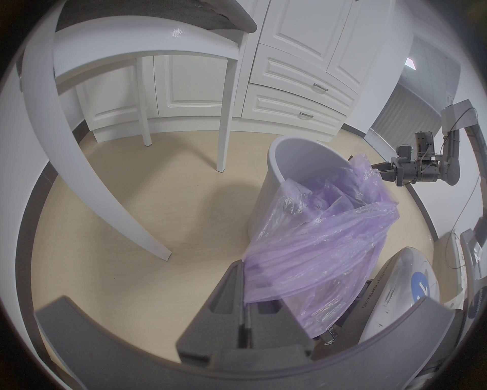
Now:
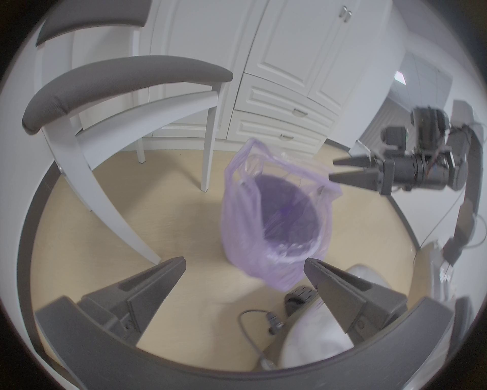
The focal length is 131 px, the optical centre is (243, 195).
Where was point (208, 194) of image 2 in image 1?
[225, 175]
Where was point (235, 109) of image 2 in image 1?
[250, 82]
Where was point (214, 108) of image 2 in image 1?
[235, 63]
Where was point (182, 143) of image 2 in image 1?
[192, 123]
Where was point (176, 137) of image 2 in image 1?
[185, 117]
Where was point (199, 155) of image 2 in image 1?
[213, 135]
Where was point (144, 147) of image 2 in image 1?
[151, 130]
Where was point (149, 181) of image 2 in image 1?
[157, 163]
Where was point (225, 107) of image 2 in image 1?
[239, 81]
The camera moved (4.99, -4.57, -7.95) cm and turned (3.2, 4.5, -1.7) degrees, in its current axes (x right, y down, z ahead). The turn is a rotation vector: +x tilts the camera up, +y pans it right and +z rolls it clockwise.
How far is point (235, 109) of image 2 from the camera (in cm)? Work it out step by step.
In image 1: (250, 82)
Lens distortion: too large to triangulate
Estimated depth ≈ 58.9 cm
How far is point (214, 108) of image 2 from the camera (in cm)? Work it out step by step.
In image 1: (235, 63)
Lens distortion: too large to triangulate
Estimated depth ≈ 30.4 cm
